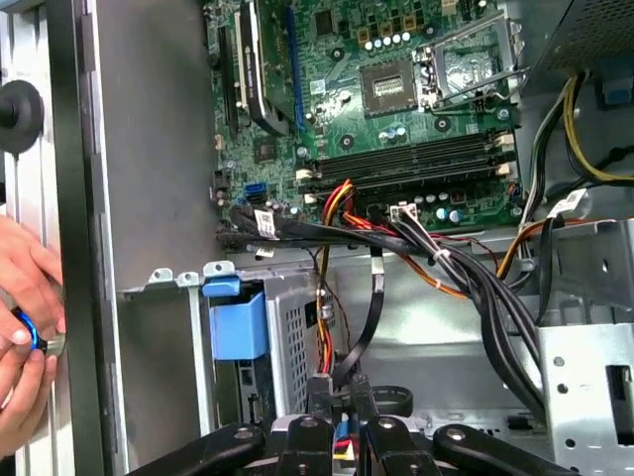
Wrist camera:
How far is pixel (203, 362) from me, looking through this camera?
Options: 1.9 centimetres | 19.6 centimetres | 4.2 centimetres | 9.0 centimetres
19.6 centimetres
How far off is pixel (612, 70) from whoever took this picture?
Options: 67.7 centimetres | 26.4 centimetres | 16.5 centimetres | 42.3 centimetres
26.4 centimetres
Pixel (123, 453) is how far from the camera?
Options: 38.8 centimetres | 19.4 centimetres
19.4 centimetres
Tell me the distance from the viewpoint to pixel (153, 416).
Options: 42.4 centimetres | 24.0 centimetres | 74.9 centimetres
24.0 centimetres
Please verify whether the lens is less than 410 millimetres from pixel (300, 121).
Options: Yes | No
Yes
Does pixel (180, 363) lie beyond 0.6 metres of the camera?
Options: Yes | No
No
